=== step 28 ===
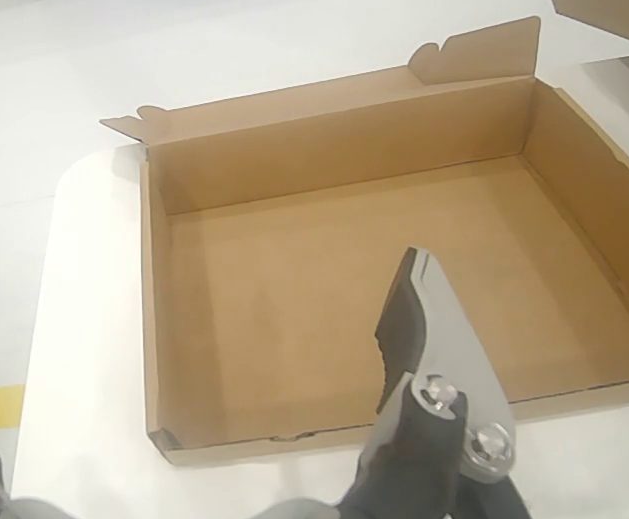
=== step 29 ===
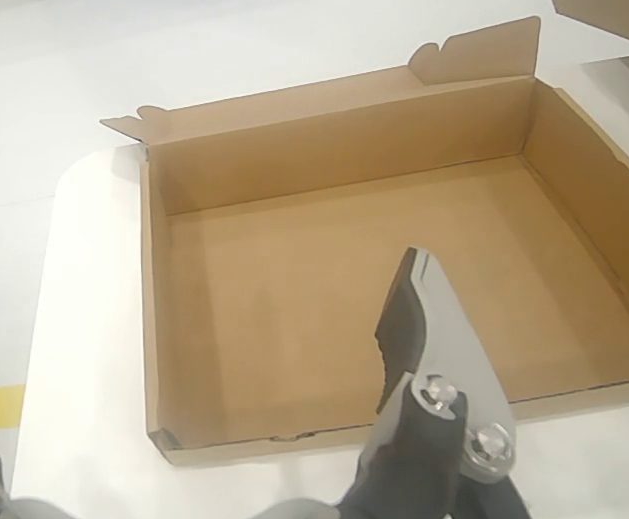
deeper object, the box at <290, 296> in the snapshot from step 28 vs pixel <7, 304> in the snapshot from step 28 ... Pixel <7, 304> in the snapshot from step 28
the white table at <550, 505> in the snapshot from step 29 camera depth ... 12 in
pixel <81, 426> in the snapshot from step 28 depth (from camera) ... 12 in
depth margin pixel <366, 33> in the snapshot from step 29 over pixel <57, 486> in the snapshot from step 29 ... 63 in
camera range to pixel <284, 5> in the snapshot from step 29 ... 79 in
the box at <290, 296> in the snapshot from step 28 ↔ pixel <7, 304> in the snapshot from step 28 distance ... 45 in
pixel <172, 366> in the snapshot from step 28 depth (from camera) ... 12 in
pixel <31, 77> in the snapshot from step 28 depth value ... 70 in
